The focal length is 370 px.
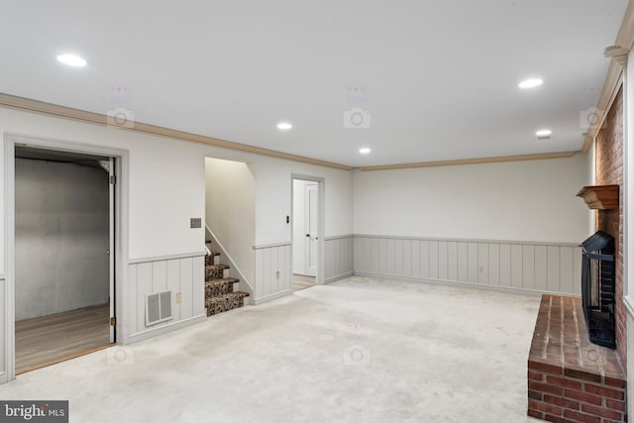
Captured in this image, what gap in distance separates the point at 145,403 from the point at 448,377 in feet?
7.69

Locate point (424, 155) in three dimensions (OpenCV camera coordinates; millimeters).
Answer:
(1720, -904, 5891)

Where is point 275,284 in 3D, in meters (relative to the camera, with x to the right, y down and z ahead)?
(-0.65, 1.15, 5.78)

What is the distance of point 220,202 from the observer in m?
5.84

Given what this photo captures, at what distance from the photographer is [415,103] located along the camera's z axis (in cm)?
314

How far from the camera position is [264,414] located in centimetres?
250

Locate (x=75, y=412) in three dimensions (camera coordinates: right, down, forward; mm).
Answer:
(-1640, 1367, 2502)

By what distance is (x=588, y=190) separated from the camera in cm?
260

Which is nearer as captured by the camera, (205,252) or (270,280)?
(205,252)

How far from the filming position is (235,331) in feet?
13.8

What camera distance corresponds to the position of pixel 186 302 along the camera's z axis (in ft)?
14.5

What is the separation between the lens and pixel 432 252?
22.5ft

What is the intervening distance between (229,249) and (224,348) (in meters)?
2.18

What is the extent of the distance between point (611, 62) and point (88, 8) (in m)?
2.91

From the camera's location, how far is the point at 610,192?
247 centimetres

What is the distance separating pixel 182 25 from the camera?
5.97 ft

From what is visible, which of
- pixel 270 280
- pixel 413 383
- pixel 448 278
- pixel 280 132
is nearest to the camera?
pixel 413 383

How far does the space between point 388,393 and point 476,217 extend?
4.48m

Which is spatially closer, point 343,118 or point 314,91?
point 314,91

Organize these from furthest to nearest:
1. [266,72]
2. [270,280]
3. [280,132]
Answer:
[270,280] > [280,132] > [266,72]

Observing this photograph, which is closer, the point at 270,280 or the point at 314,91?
the point at 314,91

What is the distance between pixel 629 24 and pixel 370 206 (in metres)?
5.86

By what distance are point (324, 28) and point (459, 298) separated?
5015mm
